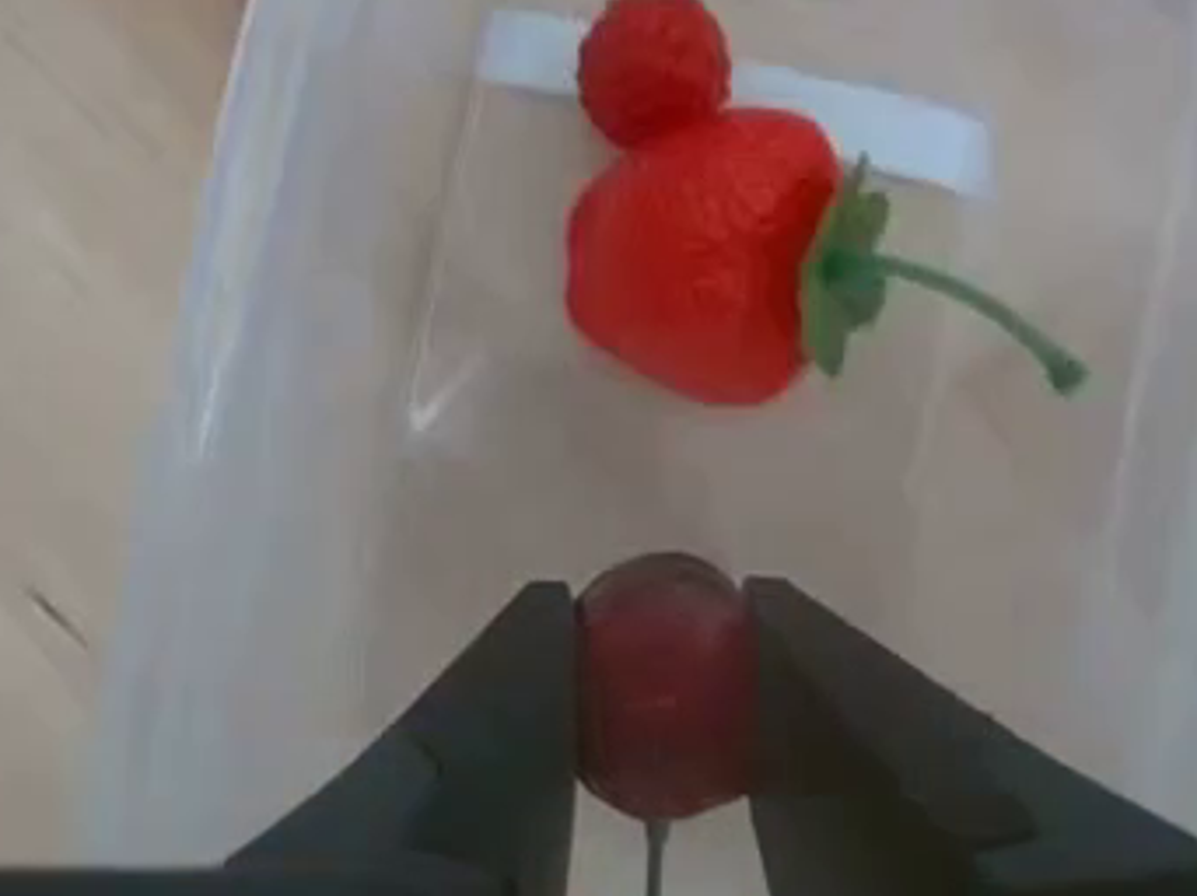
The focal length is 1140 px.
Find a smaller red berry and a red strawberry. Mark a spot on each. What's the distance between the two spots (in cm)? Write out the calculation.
Smaller red berry: pixel (649, 57), depth ≈ 15.9 cm
Red strawberry: pixel (719, 250), depth ≈ 14.8 cm
Difference in the image plane ≈ 3.0 cm
Depth difference = 15.9 − 14.8 = 1.1 cm
Distance = √(difference in the image plane² + depth difference²) = √(3.0² + 1.1²) = 3.2 cm
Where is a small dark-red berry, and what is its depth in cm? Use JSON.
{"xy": [663, 684], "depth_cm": 9.6}
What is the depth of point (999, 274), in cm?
18.3
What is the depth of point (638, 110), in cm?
16.3
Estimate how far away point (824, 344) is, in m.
0.149
